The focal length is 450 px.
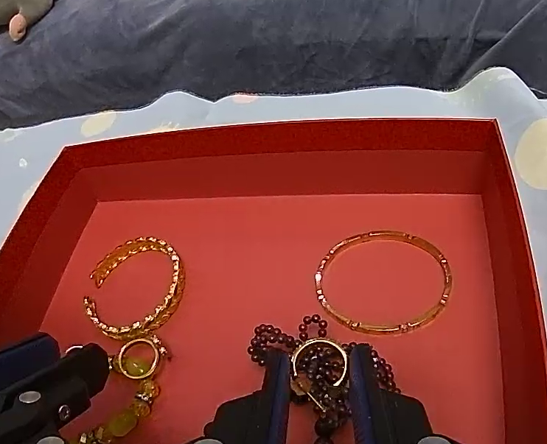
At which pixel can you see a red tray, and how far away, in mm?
[528, 272], 137 mm

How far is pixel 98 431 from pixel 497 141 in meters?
0.217

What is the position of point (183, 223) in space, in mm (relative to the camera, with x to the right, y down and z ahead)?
(-51, 1, 255)

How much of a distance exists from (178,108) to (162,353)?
0.645ft

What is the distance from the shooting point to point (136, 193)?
27.2cm

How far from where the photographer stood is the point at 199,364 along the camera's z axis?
0.195 m

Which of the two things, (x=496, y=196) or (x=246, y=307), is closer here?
(x=496, y=196)

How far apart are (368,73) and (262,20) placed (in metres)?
0.191

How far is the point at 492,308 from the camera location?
0.179 meters

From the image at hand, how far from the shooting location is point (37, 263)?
232 millimetres

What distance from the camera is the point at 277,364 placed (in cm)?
11.0

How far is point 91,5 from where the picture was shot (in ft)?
2.613

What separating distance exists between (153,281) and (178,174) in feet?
0.205

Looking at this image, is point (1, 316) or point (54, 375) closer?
point (54, 375)

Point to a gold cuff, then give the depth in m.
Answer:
[138,286], 0.232 m

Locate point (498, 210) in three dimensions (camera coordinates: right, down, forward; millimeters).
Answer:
(98, -6, 184)

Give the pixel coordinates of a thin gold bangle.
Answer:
(385, 286)

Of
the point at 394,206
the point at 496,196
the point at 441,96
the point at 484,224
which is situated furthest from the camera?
the point at 441,96

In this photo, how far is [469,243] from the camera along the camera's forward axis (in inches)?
8.02

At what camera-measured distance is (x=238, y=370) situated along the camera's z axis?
0.189 metres
